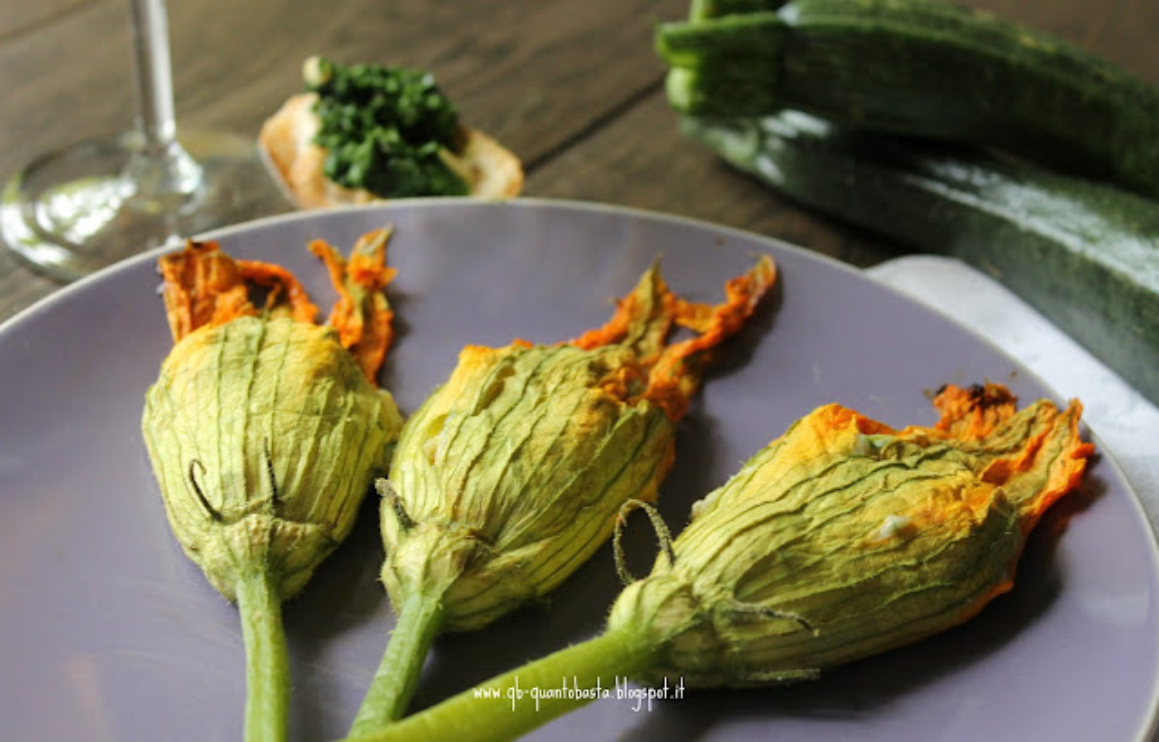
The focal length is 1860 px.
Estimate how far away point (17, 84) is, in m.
0.513
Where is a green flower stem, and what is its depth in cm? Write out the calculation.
Pixel: (401, 663)
Endpoints: (364, 733), (433, 592)
Apparent size = sqrt((433 - 364)^2 + (733 - 592)^2) = 157 px
Physical size: about 2.6 cm
Depth = focal length * physical size / apparent size = 1860 * 2.6 / 157 = 30.8 cm
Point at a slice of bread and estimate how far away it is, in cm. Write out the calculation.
Pixel: (323, 192)
Endpoints: (259, 149), (522, 174)
Apparent size = sqrt((522 - 259)^2 + (174 - 149)^2) = 264 px
Physical size: about 6.9 cm
Depth = focal length * physical size / apparent size = 1860 * 6.9 / 264 = 48.6 cm
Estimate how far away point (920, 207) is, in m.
0.475
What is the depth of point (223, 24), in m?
0.558
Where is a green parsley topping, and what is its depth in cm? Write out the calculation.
Pixel: (384, 129)
Endpoints: (303, 67), (468, 190)
Apparent size = sqrt((468 - 303)^2 + (190 - 67)^2) = 206 px
Physical size: about 5.3 cm
Depth = focal length * physical size / apparent size = 1860 * 5.3 / 206 = 47.9 cm
